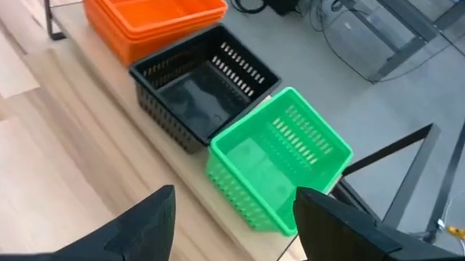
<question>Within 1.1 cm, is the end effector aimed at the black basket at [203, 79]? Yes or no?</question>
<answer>no</answer>
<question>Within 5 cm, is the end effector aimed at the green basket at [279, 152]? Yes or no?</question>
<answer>no</answer>
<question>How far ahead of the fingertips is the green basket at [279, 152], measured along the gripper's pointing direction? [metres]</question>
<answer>0.251 m</answer>
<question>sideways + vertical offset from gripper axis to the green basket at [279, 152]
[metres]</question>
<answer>right by 0.078 m, down by 0.082 m</answer>
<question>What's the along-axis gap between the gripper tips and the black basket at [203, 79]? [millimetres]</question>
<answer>293 mm</answer>
